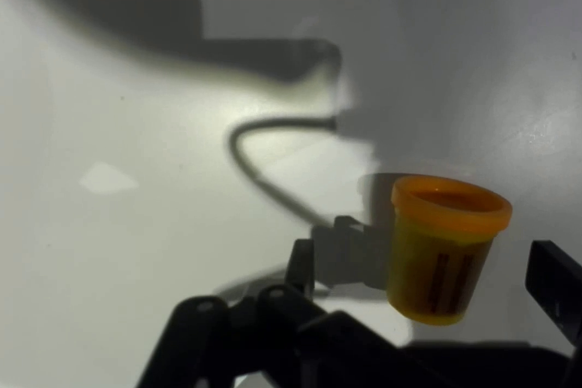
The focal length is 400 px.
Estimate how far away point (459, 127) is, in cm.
19.3
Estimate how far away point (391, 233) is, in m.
0.205
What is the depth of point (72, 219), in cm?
20.8
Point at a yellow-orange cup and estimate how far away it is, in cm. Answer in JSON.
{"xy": [452, 214], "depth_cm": 15.8}
